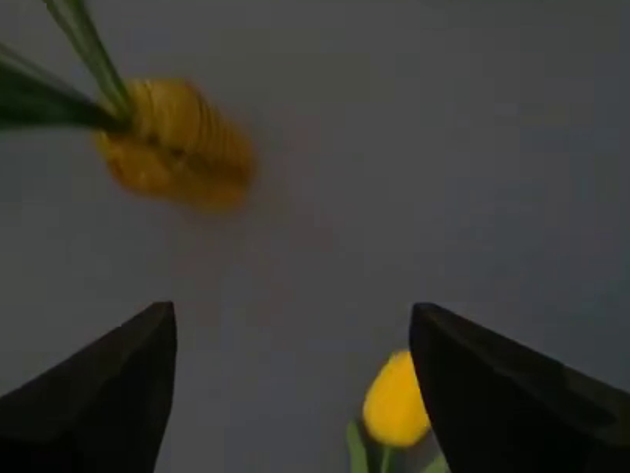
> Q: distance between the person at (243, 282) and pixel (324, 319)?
No person in this image.
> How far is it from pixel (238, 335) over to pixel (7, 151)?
Around 31.4 cm.
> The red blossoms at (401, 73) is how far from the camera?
Not visible.
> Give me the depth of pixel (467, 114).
Around 29.1 cm.
